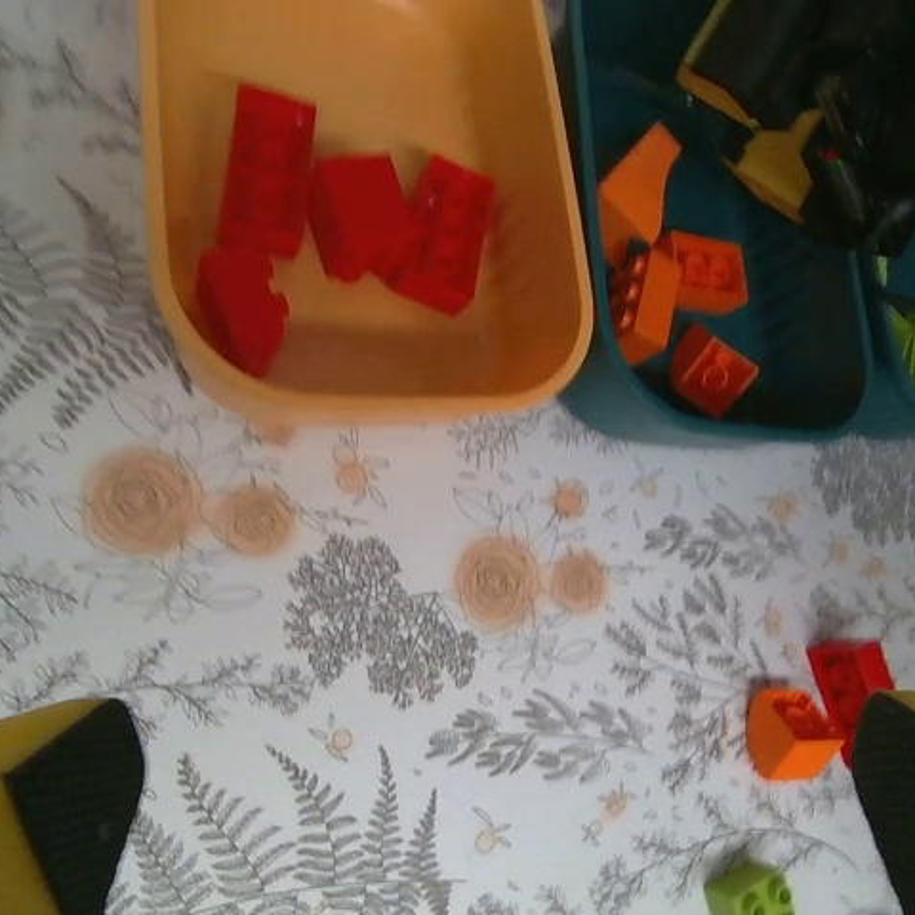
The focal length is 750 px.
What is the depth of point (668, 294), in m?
0.36
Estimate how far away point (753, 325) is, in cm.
42.0
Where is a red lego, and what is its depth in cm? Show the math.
Location: (265, 199)
Edges: (230, 167), (307, 176)
Size in pixels = √((307 − 230)² + (176 − 167)²) = 78 px
Real size ≈ 3.0 cm
Distance = focal length × real size ÷ size in pixels = 750 × 3.0 ÷ 78 = 28.8 cm
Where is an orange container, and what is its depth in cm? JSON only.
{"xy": [408, 81], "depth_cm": 36.1}
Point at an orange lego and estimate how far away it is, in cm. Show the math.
Location: (793, 742)
Edges: (748, 735), (841, 735)
Size in pixels = 841 − 748 = 93 px
Real size ≈ 4.2 cm
Distance = focal length × real size ÷ size in pixels = 750 × 4.2 ÷ 93 = 33.9 cm
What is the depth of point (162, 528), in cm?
27.2
